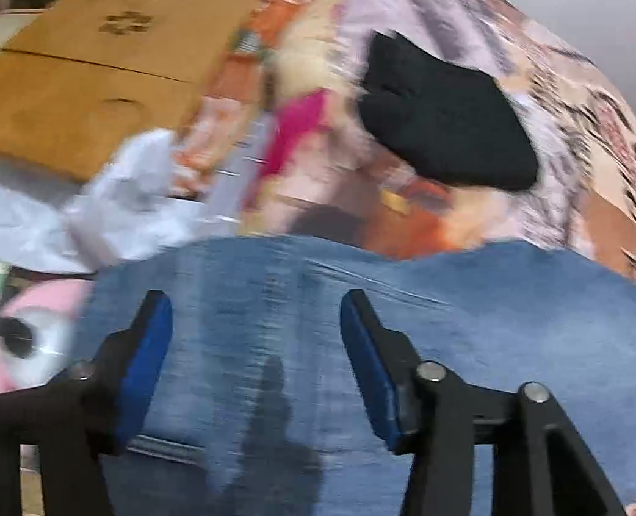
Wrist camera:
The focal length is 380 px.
Distance of the spot at (513, 325) from the lens, in cm? Number only. 25.7
How far from the blue denim pants at (469, 347) is the spot at (513, 325), in cm? Number only. 4.7
Of the blue denim pants at (469, 347) and the spot at (548, 69), which is a longer way from the camera? spot at (548, 69)
I'd like the distance from the camera to the spot at (65, 20). Use cm. Number only. 37.3
i need the depth for the spot at (96, 233)
Use cm. Number only. 27.1
What's the z-distance of the spot at (297, 396) from the camera, in cm? Number only. 17.7
Quick one: depth of the spot at (112, 260), in cm? Number only. 28.5
What's the depth to the spot at (234, 430), in cm? Number only. 16.3
